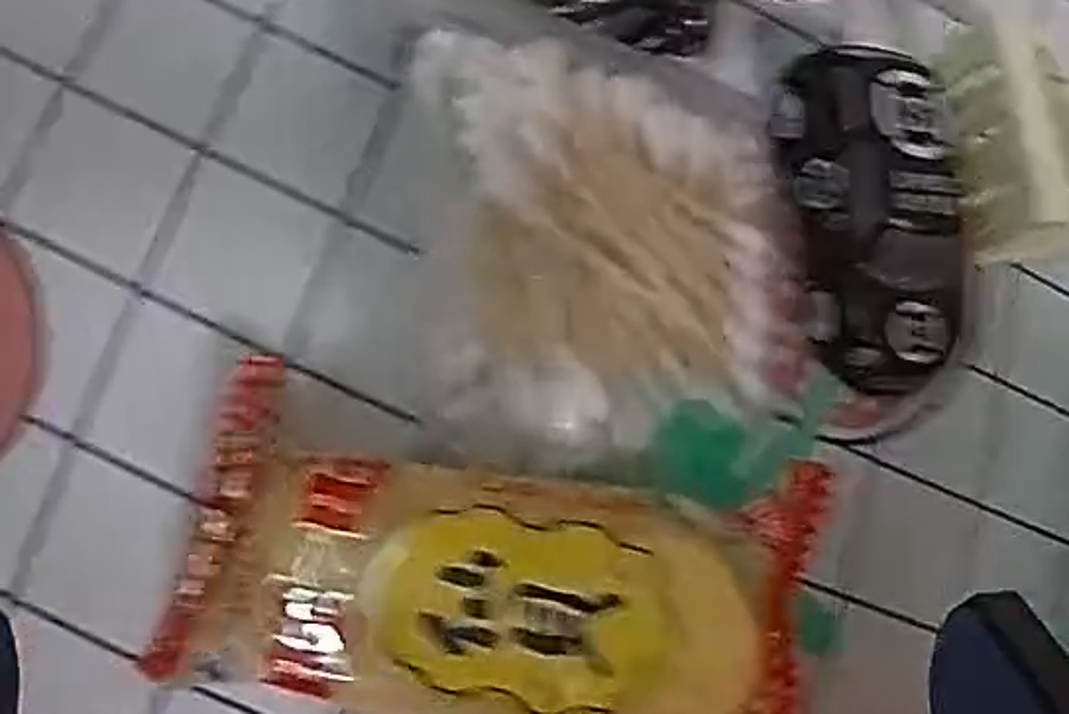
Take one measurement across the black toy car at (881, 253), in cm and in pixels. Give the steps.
True size ~ 7.1 cm
Edge pixels: (841, 44), (910, 397)
Size in pixels = sqrt((910 - 841)**2 + (397 - 44)**2) = 360 px
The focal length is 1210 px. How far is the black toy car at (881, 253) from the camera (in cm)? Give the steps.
Distance from the camera = focal length * true size / size in pixels = 1210 * 7.1 / 360 = 23.9 cm
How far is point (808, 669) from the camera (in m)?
0.22
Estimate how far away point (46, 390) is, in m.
0.20
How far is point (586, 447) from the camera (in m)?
0.19
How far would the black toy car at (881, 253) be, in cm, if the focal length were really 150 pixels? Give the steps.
Distance from the camera = focal length * true size / size in pixels = 150 * 7.1 / 360 = 3.0 cm
